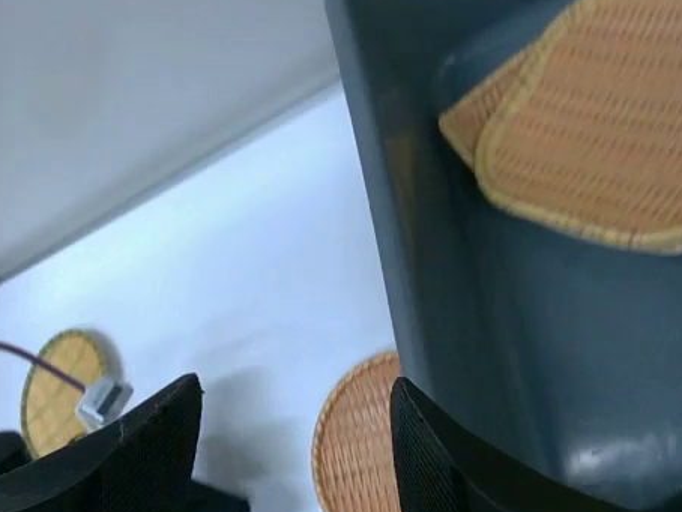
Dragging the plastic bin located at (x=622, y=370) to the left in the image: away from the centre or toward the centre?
Toward the centre.
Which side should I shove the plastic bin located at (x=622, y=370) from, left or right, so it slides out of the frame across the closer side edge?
Left.
